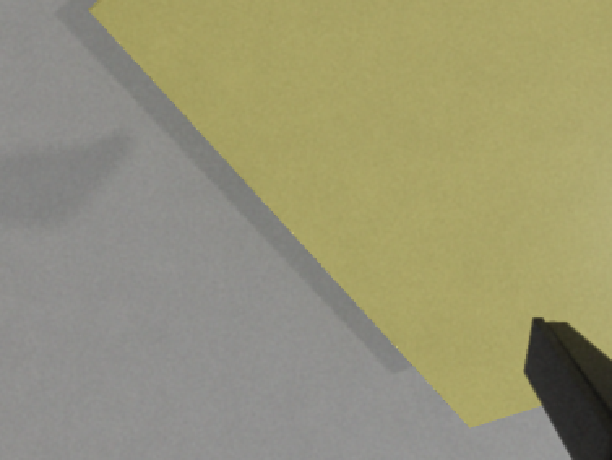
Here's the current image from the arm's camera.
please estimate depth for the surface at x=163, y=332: About 40.2 cm
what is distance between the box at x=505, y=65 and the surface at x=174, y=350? About 26.6 cm
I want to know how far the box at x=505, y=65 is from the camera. About 22.2 cm
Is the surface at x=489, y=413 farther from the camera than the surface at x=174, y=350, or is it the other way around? The surface at x=174, y=350
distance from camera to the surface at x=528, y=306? About 28.4 cm
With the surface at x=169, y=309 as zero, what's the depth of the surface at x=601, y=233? About -13.2 cm
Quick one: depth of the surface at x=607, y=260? About 26.5 cm
